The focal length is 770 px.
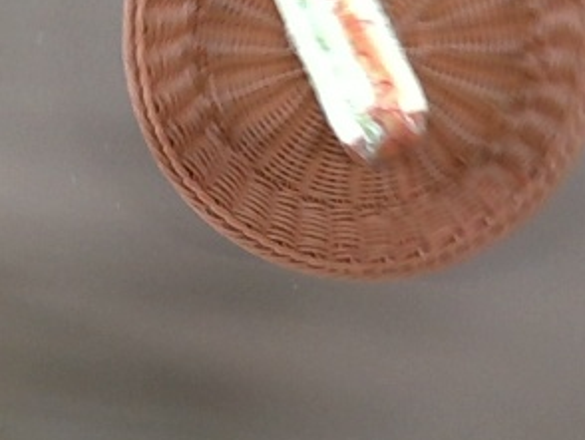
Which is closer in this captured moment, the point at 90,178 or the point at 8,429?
the point at 90,178

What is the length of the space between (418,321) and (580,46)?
22.5 centimetres

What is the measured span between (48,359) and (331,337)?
8.90 inches

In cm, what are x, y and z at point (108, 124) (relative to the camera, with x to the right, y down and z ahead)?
(-13.0, -6.7, 55.5)

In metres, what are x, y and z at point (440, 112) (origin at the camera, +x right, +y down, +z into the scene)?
(0.100, -0.071, 0.523)

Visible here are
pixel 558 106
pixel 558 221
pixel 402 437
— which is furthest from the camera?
pixel 402 437

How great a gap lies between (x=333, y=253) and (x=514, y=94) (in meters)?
0.159

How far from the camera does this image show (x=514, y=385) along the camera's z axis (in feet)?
1.926

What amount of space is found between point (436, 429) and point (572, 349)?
0.122 m

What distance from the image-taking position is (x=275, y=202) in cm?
53.6

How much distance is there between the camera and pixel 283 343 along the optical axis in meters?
0.592

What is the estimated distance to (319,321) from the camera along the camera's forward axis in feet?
1.917

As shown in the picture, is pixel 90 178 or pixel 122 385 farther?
pixel 122 385

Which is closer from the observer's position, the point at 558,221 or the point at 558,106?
the point at 558,106

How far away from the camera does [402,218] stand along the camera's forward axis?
0.532m

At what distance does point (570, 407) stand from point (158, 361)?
1.065 feet

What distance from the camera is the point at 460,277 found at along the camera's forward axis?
0.566m

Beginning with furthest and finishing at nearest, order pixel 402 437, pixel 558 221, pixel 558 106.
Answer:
pixel 402 437, pixel 558 221, pixel 558 106

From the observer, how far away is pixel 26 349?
2.003 ft

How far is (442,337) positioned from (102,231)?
26.8 centimetres

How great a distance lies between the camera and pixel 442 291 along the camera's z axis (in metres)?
0.570

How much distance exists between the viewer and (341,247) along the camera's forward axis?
525 millimetres

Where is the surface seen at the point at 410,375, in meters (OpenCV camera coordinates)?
(0.092, 0.121, 0.592)
